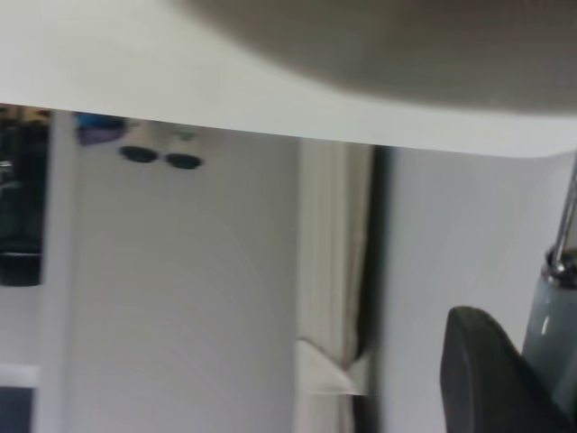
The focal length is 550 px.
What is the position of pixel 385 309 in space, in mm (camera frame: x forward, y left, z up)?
(1208, -198, -190)

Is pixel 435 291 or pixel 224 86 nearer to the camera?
pixel 224 86

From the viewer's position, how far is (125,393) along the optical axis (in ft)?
5.165

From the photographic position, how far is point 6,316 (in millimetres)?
4684

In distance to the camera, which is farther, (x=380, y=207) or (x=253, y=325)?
(x=253, y=325)

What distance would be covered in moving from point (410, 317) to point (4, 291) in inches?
177.35

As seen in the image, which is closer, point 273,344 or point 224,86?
point 224,86

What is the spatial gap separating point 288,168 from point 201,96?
1.174 metres

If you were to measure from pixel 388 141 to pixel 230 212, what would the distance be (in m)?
1.077

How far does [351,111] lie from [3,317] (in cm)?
497.4

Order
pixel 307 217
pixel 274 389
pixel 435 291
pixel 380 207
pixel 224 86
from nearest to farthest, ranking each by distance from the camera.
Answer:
1. pixel 224 86
2. pixel 435 291
3. pixel 380 207
4. pixel 307 217
5. pixel 274 389

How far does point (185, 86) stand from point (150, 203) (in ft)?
3.998

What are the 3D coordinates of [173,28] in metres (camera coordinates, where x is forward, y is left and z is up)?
(0.311, 0.068, 0.109)

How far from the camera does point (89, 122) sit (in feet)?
5.062

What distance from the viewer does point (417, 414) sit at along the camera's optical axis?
101.0 centimetres

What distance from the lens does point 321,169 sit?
1.368 m

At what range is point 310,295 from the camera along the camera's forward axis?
1389 mm

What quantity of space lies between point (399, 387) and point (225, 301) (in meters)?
0.647

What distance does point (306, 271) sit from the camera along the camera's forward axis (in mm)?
1414

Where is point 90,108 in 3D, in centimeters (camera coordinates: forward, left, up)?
(53.6, 19.6, 11.0)

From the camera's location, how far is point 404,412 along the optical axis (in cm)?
108.0

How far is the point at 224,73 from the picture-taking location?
0.387 meters

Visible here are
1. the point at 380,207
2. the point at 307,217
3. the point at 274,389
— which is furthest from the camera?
the point at 274,389
